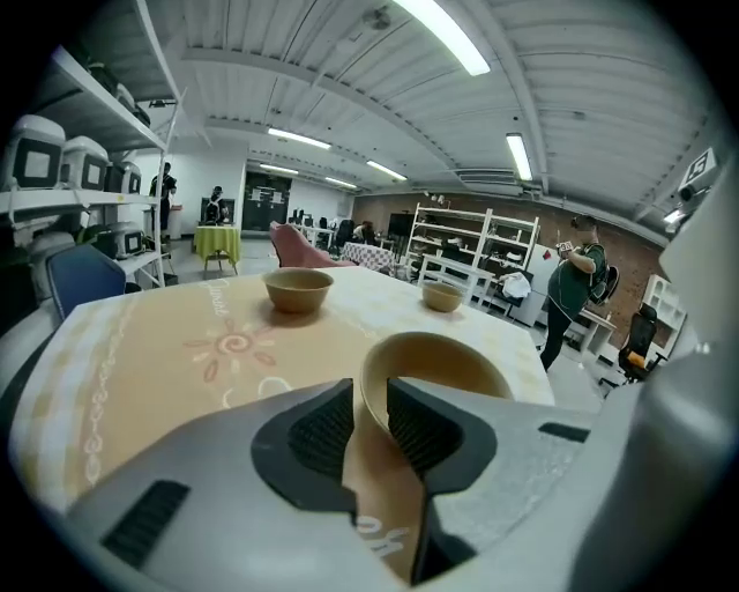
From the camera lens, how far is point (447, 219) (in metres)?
4.271

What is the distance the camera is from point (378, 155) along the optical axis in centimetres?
370.7

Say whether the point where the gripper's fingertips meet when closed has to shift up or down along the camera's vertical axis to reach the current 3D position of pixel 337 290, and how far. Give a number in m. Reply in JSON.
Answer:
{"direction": "up", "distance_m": 0.060}

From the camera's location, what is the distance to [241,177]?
11.139 feet

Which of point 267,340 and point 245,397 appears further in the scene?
point 267,340

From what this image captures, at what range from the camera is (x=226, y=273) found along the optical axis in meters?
2.262

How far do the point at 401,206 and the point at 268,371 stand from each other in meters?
5.846

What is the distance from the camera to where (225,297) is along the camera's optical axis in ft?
0.823

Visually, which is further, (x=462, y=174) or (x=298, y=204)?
(x=298, y=204)

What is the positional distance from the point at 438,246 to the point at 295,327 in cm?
473.1

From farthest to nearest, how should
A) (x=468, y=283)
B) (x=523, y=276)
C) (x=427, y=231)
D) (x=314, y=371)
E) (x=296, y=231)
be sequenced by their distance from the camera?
(x=427, y=231), (x=523, y=276), (x=468, y=283), (x=296, y=231), (x=314, y=371)

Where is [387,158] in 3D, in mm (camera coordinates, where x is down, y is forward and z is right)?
(-3467, 3814, 419)

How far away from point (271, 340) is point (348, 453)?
0.150 m

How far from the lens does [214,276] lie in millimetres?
2038

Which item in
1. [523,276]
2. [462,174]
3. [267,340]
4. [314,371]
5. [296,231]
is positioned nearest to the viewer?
[314,371]

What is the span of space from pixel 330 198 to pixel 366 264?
4.348 m

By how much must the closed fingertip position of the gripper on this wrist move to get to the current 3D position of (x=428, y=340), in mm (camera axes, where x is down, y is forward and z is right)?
(-4, 66, 53)

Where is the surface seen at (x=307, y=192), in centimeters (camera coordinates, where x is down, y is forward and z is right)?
(-353.0, 537.5, -220.3)

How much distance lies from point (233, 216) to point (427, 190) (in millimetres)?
5479

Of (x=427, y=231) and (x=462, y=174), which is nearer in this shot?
(x=462, y=174)

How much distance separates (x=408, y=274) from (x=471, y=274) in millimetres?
2487

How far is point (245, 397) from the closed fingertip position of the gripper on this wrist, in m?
0.118

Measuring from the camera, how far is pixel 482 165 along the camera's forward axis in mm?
2811

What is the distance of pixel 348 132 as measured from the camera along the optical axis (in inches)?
109.09

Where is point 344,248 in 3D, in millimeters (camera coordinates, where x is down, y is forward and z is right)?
(-830, 3075, -478)

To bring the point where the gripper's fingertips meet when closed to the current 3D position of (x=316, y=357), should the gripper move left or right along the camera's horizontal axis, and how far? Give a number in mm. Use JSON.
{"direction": "left", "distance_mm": 68}

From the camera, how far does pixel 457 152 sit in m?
2.656
